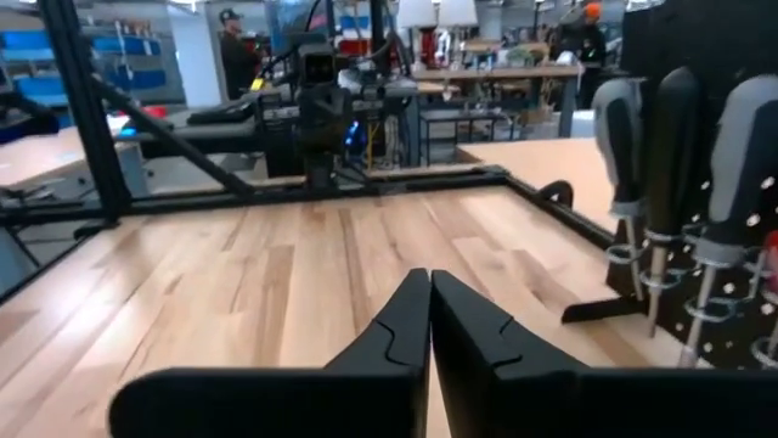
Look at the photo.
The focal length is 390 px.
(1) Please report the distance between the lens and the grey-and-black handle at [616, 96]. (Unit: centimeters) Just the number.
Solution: 27.2
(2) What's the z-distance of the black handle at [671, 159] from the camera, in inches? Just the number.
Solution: 9.8
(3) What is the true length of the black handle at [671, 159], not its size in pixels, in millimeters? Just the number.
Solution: 108
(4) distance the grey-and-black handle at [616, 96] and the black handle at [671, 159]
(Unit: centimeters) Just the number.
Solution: 5.7
